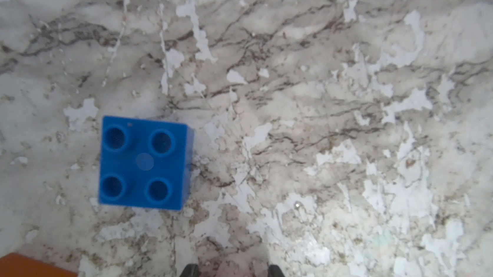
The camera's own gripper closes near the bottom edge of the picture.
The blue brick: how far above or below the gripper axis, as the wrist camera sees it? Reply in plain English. 5.8 centimetres up relative to the gripper axis.
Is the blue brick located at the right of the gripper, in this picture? No.
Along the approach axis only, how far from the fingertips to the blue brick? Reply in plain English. The blue brick is 0.5 centimetres ahead.
